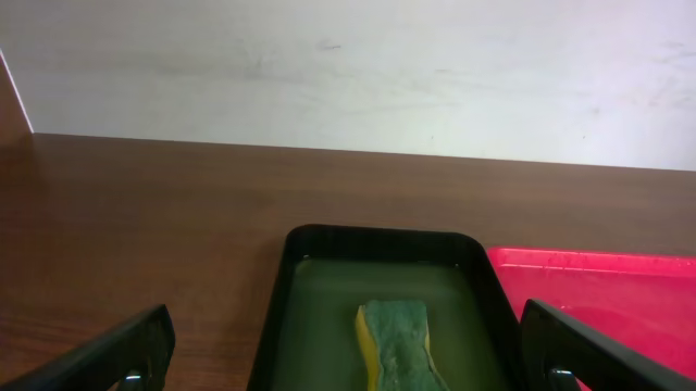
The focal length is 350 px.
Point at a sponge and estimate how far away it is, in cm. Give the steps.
Position in the image: (389, 320)
Opposite edges: (363, 354), (429, 341)
Span in pixels = sqrt((429 - 363)^2 + (354 - 341)^2) = 67 px
Actual span ≈ 4.9 cm
Depth = focal length * actual span / span in pixels = 350 * 4.9 / 67 = 25.6 cm
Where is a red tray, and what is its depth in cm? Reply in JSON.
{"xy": [626, 292], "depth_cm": 35.0}
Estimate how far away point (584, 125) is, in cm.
59.8
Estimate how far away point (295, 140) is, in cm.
61.7
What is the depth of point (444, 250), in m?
0.36
